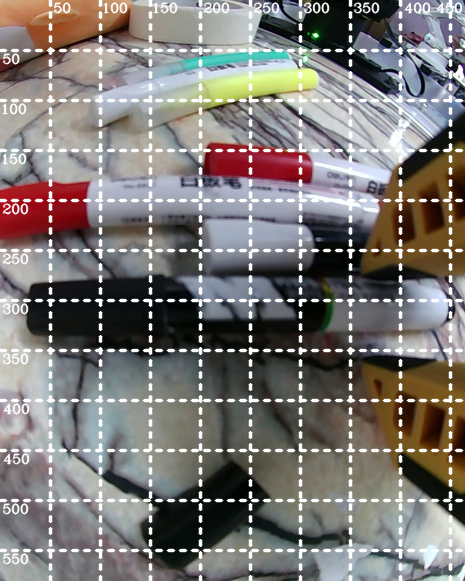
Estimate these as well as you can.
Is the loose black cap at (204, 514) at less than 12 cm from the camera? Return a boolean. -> True
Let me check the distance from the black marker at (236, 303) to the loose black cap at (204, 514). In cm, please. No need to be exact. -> 5 cm
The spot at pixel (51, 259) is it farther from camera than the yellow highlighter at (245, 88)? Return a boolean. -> False
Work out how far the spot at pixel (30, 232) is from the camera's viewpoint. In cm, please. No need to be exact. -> 8 cm
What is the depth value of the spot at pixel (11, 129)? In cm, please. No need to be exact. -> 10 cm
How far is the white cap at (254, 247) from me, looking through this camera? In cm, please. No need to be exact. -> 8 cm
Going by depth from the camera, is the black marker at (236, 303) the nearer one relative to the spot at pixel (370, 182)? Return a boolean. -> True
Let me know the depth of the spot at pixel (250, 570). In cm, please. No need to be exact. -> 6 cm
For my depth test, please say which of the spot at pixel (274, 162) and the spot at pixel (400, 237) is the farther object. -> The spot at pixel (274, 162)
